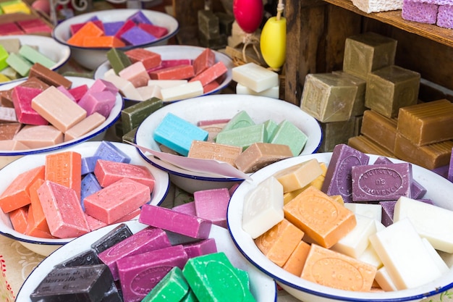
Q: How far away from the viewer does the orange soap bar at (337, 270) sit?
1. 1.7 ft
2. 3.1 ft
A: 2
Q: What would a ruler say the orange soap bar at (337, 270) is, lengthwise?
1. 2.6 ft
2. 0.3 ft
3. 0.6 ft
4. 1.2 ft
A: 2
Q: Would a 0.12 ft slot accommodate the olive green soap cube at (391, 90) widthwise?
1. No
2. Yes
A: 1
Q: What depth would a depth sensor at the camera report for the olive green soap cube at (391, 90)?
1. 3.9 ft
2. 1.8 ft
3. 17.4 ft
4. 8.2 ft
A: 1
Q: Which is nearer to us in this shot, the white plate at (178, 55) or the shallow white dish at (219, 113)?
1. the white plate
2. the shallow white dish
A: 2
